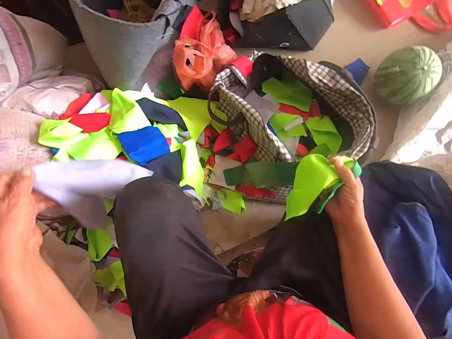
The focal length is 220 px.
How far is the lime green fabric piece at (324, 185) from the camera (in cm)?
44.5
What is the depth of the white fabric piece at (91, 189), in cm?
37.9
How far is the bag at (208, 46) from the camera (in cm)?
69.4
